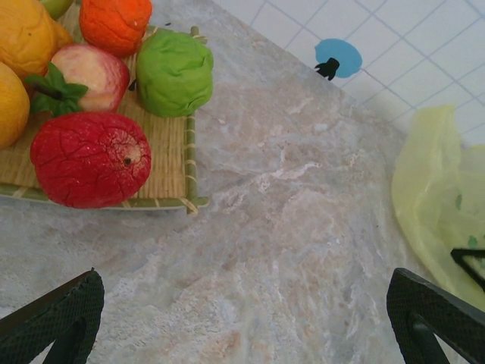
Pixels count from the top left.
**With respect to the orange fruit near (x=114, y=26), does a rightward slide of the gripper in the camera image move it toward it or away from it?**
away from it

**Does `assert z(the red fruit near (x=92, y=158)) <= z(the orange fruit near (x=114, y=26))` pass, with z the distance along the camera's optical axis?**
yes

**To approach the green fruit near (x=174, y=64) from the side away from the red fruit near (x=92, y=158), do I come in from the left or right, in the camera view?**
right

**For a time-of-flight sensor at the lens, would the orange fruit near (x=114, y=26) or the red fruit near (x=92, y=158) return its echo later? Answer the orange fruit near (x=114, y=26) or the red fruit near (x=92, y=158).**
the orange fruit

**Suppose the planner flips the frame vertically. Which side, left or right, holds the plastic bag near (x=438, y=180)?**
right

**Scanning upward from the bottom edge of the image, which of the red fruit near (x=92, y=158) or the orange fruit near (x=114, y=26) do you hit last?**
the orange fruit

